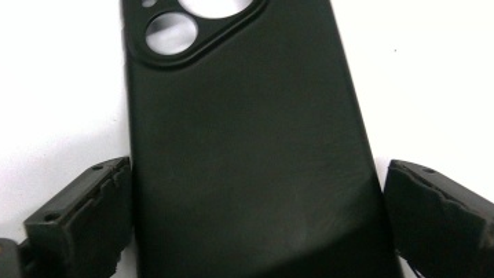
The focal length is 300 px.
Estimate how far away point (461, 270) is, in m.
0.062
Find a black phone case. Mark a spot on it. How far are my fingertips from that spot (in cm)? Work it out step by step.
Where the fingertips would meet: at (255, 185), depth ≈ 11.4 cm
Black phone case: at (267, 256), depth ≈ 8.3 cm
Ahead = object depth − fingertip depth = 8.3 − 11.4 = -3.1 cm
Right of the fingertips ≈ 0.1 cm
Down from the fingertips ≈ 1.8 cm
Straight-line distance = √(ahead² + right² + down²) = √((-3.1)² + 0.1² + 1.8²) = 3.6 cm
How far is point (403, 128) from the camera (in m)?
0.105
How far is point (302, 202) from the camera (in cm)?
8.5
